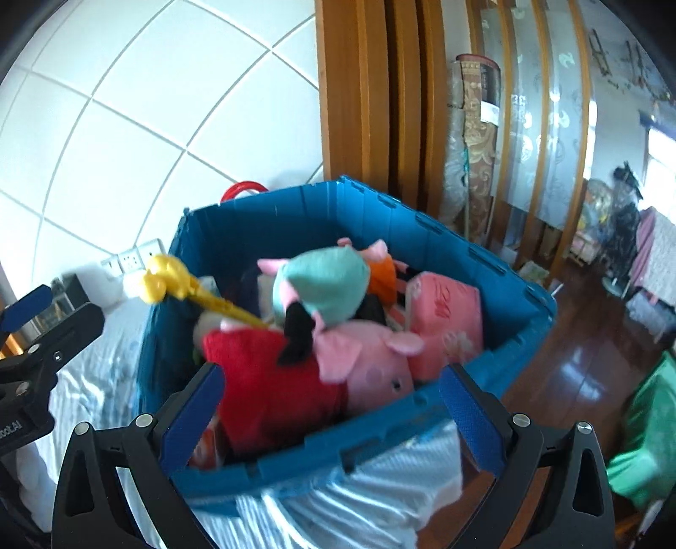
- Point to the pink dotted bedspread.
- not visible
- Find a pink packet and give the pixel.
- (x=447, y=320)
